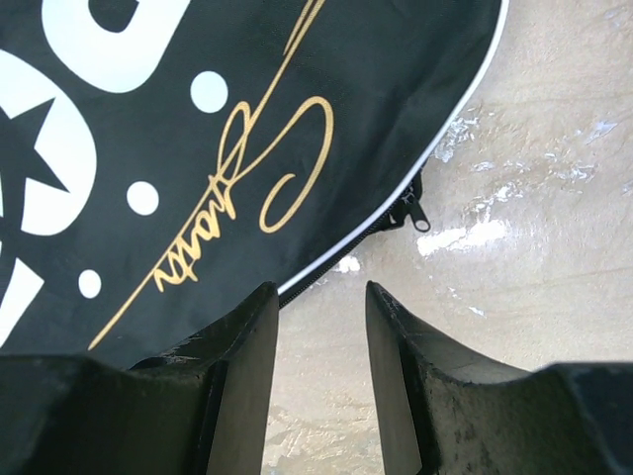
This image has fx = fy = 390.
Q: tcp to the black cover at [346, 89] along the approach axis, how far
A: about 8.9 cm
Q: I'm aiming for the black cover: left or right from here?
A: right
